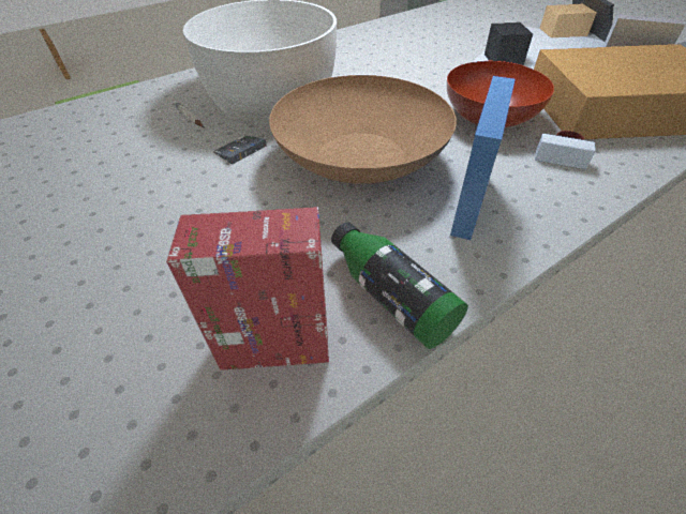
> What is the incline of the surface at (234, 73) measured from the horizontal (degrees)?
87
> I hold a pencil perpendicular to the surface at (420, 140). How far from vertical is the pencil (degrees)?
37
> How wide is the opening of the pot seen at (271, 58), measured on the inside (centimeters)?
22.1
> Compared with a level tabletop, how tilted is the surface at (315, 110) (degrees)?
45
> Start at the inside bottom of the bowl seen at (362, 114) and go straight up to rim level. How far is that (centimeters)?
6.3
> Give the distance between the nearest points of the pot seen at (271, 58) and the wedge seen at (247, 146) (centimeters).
2.7
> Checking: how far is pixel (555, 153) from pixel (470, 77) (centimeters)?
20.9
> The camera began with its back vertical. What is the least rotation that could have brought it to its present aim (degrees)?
47
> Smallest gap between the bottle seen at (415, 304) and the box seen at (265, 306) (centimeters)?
4.4
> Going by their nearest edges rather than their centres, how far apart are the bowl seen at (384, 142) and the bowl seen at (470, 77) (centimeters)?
3.9
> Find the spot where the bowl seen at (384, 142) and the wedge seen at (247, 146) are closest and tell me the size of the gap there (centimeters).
4.8
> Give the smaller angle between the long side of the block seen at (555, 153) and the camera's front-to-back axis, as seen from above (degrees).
68
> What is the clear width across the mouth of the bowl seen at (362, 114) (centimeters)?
23.7
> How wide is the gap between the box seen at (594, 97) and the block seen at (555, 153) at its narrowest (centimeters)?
4.8
